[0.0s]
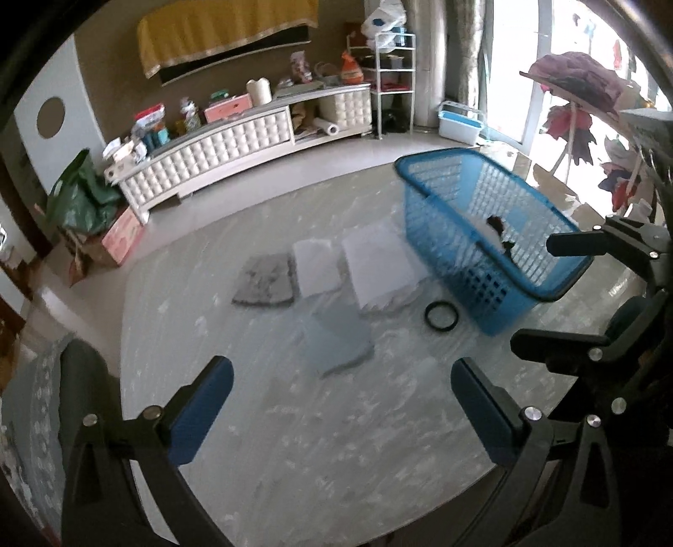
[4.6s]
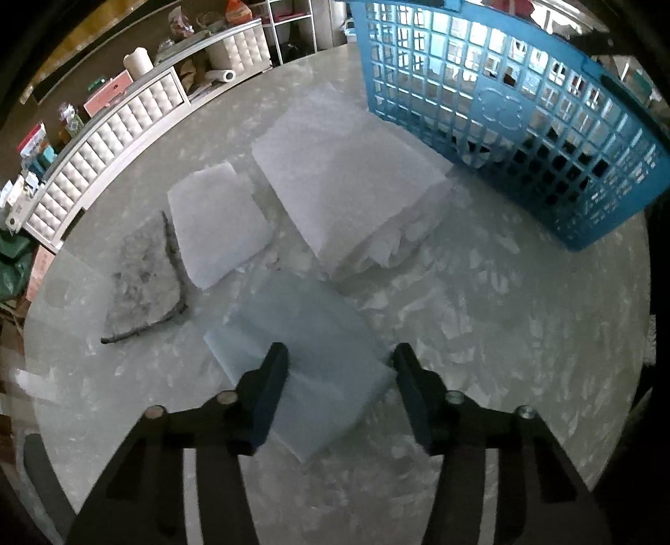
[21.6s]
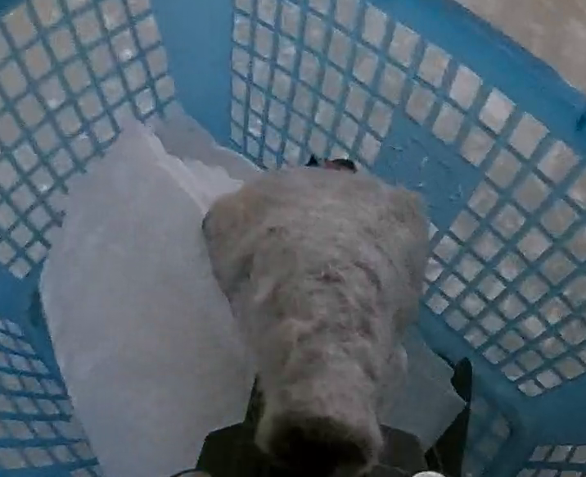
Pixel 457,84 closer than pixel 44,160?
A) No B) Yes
B

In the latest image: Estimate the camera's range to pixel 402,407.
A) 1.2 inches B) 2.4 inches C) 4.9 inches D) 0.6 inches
C

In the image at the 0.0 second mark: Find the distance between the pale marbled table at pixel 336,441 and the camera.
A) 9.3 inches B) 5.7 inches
A

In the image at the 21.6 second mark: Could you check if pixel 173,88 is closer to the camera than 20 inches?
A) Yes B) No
A

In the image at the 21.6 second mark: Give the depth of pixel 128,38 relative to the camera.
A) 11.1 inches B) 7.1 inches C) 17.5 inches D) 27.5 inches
B

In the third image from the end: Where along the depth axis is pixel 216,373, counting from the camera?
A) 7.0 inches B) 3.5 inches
B

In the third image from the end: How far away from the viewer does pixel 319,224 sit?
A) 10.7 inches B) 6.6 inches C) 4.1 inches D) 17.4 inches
D

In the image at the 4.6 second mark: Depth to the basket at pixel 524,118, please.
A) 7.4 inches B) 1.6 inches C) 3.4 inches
C

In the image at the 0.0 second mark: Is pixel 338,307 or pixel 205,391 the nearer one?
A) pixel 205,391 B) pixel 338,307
A

